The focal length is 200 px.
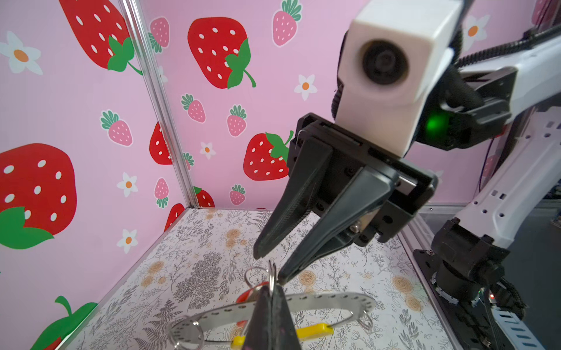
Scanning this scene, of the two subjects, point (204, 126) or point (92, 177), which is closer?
point (92, 177)

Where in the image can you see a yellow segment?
(314, 330)

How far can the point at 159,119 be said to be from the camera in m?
0.668

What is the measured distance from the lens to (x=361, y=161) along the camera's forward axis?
0.125 meters

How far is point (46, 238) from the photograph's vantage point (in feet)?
1.274

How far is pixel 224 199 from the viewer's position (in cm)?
79.6

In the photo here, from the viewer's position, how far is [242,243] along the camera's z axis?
57.7cm

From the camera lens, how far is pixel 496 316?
0.355m

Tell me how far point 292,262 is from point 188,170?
751 mm

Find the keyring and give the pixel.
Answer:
[333,298]

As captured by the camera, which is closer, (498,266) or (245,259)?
(498,266)

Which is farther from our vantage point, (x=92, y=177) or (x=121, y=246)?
(x=121, y=246)

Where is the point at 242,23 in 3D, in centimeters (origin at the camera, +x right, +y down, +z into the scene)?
(-8.0, -40.4, 52.5)

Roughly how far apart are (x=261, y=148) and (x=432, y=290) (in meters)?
0.552

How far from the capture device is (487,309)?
326mm

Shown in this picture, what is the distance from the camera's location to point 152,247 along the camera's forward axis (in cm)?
61.2

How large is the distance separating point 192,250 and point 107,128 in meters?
0.377

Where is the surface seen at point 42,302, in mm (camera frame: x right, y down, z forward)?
(-449, 215, 379)

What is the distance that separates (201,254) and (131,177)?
0.964 ft
